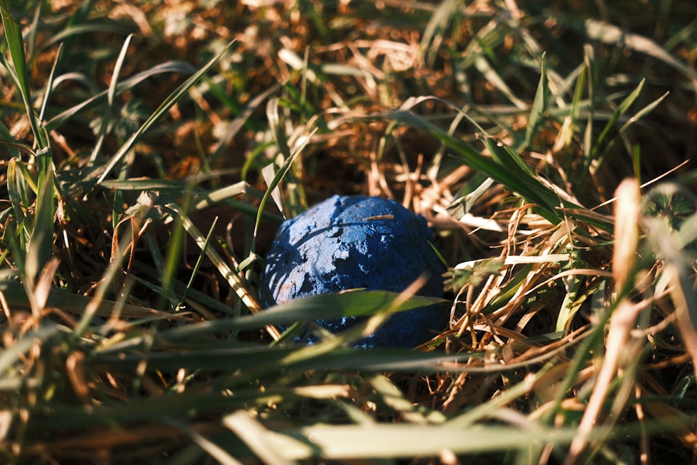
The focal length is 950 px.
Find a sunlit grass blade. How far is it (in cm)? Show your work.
Position in the image: (118, 90)
Edge pixels: (44, 125), (188, 63)
Size in the image = sqrt((188 - 44)^2 + (125 - 63)^2) = 157 px
Actual size ≈ 6.1 cm
Depth = focal length * actual size / size in the image = 950 * 6.1 / 157 = 36.9 cm
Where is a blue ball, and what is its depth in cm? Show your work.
Position in the image: (357, 262)
Edge pixels: (276, 240), (442, 287)
Size in the image = sqrt((442 - 276)^2 + (287 - 240)^2) = 173 px
Actual size ≈ 6.0 cm
Depth = focal length * actual size / size in the image = 950 * 6.0 / 173 = 32.9 cm
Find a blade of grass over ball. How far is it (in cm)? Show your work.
Position in the image: (312, 311)
Edge pixels: (159, 334), (442, 299)
Size in the image = sqrt((442 - 159)^2 + (334 - 299)^2) = 285 px
Actual size ≈ 8.6 cm
Depth = focal length * actual size / size in the image = 950 * 8.6 / 285 = 28.7 cm
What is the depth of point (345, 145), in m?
0.43
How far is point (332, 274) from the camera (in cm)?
32.3
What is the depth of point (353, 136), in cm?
42.0
